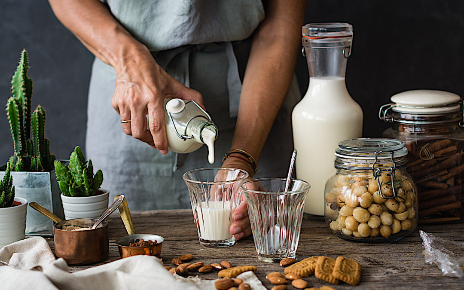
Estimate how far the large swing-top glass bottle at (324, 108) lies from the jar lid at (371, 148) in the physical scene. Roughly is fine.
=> 0.11 m
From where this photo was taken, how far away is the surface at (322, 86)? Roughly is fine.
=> 0.98 m
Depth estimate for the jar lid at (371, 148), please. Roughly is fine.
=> 0.88 m
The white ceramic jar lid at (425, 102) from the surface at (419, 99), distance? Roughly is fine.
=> 0.01 m
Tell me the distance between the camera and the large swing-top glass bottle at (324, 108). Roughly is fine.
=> 0.97 m
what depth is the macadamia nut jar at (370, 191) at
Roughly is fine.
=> 0.87 m
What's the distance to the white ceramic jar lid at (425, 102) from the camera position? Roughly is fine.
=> 0.93 m
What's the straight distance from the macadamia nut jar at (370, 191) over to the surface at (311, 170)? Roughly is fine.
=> 0.15 m
